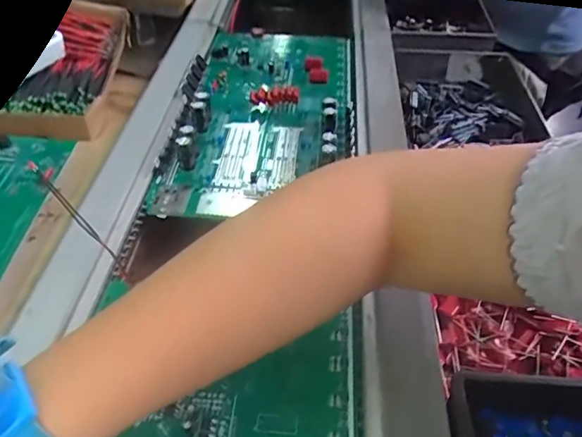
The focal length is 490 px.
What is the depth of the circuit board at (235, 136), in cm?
51.8
